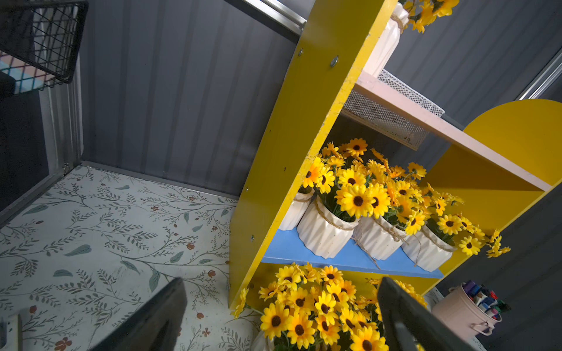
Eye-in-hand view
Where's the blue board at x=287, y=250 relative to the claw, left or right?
right
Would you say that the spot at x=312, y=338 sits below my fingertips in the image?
yes
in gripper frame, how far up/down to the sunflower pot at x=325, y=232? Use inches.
down by 5.6
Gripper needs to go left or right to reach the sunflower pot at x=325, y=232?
right
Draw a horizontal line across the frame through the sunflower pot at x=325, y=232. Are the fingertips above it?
no
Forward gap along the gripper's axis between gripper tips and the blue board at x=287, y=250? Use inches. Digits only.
7.1
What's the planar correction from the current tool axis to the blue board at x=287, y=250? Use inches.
right by 0.5, down by 6.6
